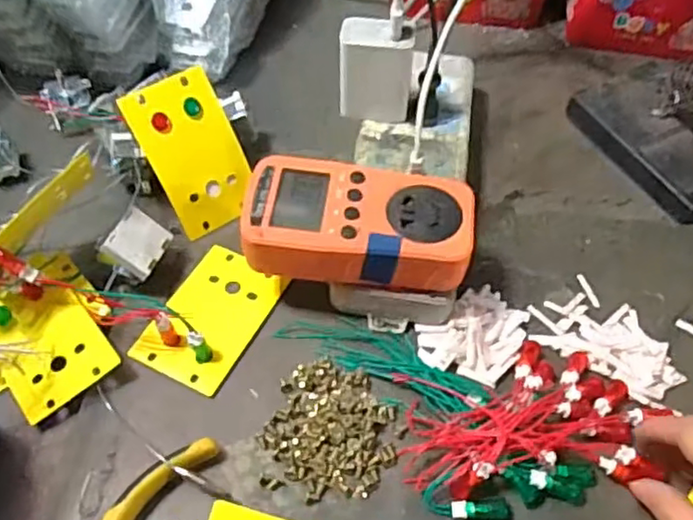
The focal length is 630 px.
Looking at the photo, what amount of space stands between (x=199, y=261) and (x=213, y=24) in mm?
194

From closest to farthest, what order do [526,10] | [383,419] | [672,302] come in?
[383,419] < [672,302] < [526,10]

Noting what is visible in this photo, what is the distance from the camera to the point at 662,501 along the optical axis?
0.295 metres

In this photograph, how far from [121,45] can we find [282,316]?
254 millimetres

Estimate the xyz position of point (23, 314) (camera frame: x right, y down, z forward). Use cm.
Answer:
(-19.3, 3.4, 37.2)

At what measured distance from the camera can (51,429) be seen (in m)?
0.340

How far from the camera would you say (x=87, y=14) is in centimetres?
46.5

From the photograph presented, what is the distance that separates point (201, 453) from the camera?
12.59 inches

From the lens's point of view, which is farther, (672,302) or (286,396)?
(672,302)

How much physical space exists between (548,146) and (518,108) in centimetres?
4.3

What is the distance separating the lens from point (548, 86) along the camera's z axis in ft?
1.744

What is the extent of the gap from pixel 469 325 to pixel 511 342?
29 mm

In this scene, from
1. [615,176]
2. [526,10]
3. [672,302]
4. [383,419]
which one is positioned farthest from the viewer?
[526,10]

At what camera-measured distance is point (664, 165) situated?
47.5 centimetres

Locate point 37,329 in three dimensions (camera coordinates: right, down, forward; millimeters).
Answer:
(-183, 43, 367)

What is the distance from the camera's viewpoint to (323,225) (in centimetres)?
35.0

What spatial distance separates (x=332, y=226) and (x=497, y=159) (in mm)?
190

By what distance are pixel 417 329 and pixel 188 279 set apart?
148 millimetres

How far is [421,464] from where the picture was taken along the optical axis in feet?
1.083

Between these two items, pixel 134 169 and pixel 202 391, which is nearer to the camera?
pixel 202 391

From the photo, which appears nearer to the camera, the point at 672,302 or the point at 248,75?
the point at 672,302

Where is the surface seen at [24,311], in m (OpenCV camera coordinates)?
(-0.193, 0.032, 0.374)

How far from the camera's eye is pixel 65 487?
0.315 meters
